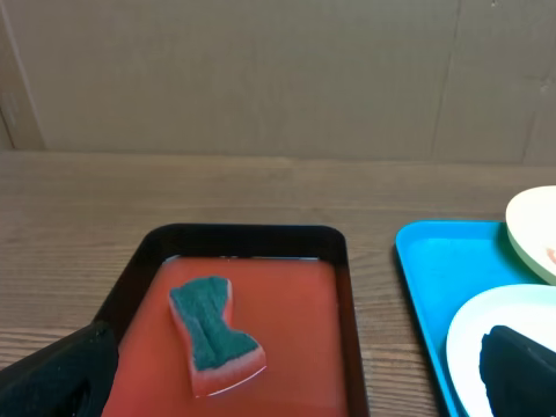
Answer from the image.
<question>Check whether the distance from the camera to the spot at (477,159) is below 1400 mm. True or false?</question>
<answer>True.</answer>
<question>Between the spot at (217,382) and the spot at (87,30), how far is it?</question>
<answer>547 mm.</answer>
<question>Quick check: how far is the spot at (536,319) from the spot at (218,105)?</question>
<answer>498 mm.</answer>
